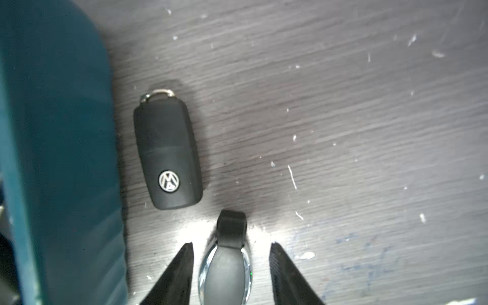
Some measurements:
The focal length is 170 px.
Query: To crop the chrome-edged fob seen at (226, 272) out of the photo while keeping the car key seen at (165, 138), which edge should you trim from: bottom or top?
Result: bottom
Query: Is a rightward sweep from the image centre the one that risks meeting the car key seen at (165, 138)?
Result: no
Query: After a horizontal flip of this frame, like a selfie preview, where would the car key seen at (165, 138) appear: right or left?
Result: right
